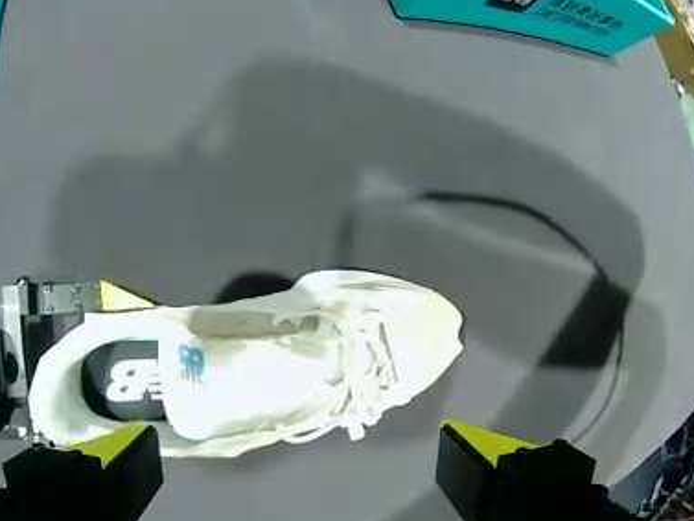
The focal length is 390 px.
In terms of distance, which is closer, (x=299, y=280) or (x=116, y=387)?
(x=116, y=387)

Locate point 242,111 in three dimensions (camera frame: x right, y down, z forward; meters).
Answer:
(-0.081, -0.121, 0.289)

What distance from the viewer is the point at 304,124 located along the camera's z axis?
30.2 cm

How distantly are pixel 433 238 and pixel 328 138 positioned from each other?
0.392 feet

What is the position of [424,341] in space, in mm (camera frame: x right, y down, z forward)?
(52, 52, 251)

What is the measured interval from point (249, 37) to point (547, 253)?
346 mm

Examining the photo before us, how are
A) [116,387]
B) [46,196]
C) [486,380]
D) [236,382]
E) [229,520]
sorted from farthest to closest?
1. [486,380]
2. [229,520]
3. [46,196]
4. [116,387]
5. [236,382]

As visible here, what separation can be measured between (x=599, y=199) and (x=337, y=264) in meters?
0.33

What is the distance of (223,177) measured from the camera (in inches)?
11.14

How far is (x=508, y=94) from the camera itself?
360 millimetres

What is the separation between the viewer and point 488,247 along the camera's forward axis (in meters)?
0.34

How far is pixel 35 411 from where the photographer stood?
0.452ft

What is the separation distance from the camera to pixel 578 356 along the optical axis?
37.3 centimetres

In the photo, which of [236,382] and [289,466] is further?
[289,466]

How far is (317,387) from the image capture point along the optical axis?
0.690 ft

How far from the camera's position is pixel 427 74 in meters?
0.34

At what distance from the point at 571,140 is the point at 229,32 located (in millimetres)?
375
